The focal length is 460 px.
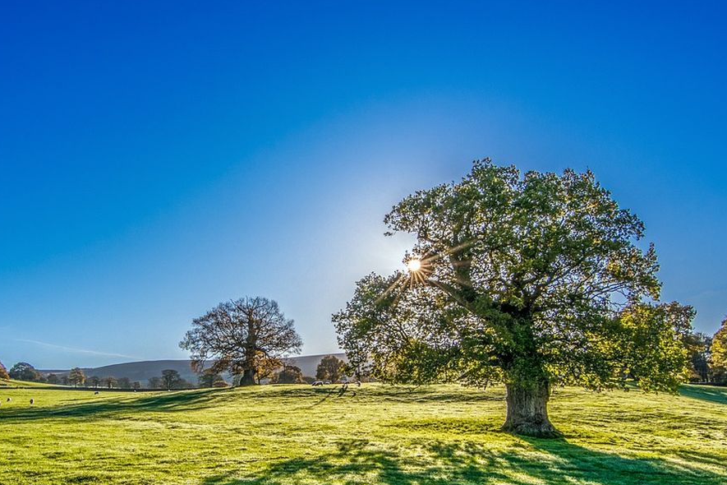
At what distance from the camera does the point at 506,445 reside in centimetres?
2118

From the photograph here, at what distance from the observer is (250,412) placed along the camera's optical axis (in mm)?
34678

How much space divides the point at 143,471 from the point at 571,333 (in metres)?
21.6

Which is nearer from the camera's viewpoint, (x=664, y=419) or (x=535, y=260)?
(x=535, y=260)

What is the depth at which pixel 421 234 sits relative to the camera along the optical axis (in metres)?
27.6

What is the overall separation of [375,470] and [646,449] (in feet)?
48.8

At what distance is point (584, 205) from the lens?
26.4 meters

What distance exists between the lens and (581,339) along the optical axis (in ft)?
81.6

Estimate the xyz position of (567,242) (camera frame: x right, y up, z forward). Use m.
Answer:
(10.97, -0.10, 24.56)

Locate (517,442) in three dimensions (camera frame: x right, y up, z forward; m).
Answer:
(7.61, -9.95, 22.18)

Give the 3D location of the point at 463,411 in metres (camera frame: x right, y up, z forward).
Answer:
(8.10, -13.71, 36.29)

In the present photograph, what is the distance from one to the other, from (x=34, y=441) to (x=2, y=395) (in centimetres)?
4708

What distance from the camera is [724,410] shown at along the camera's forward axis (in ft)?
120

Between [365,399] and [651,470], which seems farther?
[365,399]

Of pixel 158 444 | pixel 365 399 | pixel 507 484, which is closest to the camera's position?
pixel 507 484

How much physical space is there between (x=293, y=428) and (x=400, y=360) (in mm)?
7381

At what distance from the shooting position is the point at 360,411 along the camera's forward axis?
3561 cm

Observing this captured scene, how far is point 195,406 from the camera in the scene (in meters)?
40.7

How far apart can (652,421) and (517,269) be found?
660 inches

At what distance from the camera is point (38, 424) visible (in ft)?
88.2

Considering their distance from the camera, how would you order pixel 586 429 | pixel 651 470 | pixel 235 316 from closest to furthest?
1. pixel 651 470
2. pixel 586 429
3. pixel 235 316

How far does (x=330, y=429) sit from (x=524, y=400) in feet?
37.2

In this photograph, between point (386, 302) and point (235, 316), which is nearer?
point (386, 302)
